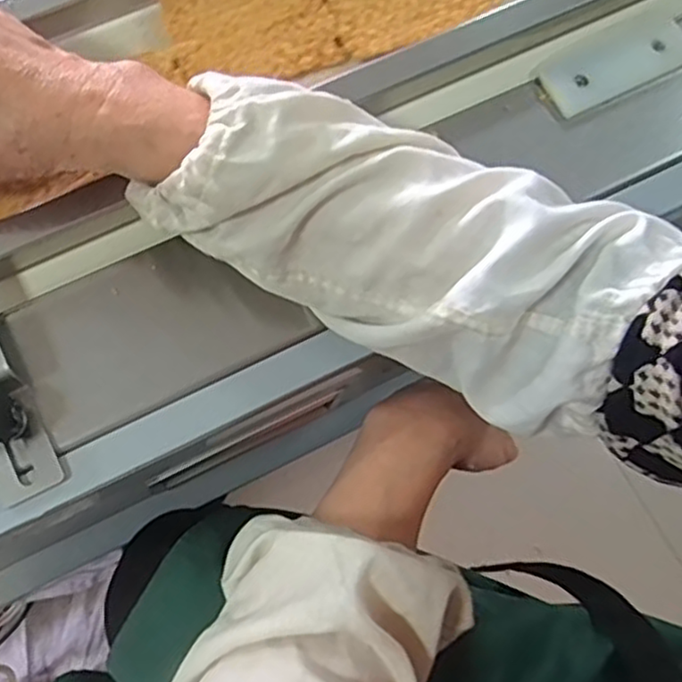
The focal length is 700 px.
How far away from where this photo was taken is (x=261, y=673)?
0.280 meters

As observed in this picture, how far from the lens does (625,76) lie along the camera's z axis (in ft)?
1.309

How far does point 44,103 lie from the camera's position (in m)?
0.273

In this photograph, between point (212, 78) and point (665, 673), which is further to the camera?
point (665, 673)

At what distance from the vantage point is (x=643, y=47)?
1.320 feet

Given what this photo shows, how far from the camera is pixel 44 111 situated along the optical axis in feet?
0.895

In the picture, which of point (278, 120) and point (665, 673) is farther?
point (665, 673)

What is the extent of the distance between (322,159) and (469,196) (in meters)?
0.061

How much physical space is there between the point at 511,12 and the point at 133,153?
22.6 centimetres

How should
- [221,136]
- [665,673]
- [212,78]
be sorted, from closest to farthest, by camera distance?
1. [221,136]
2. [212,78]
3. [665,673]

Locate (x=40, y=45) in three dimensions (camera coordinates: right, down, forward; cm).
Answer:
(-12.9, -12.7, 28.6)

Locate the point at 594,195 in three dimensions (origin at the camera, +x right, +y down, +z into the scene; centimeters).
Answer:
(13.0, -7.7, 39.0)

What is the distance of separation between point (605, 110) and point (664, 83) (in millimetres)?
38

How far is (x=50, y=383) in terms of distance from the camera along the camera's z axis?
0.310 m

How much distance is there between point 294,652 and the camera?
0.928ft

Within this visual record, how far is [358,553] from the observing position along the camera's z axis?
0.947ft

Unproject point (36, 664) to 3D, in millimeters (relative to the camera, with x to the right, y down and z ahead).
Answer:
(-361, 383, 785)

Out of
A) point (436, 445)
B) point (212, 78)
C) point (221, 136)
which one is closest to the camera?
point (221, 136)

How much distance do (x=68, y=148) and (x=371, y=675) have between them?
0.253 m

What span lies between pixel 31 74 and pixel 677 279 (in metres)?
0.261

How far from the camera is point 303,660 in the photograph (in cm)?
28.3

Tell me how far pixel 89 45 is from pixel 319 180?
17.4cm

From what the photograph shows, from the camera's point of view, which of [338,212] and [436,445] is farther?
[436,445]
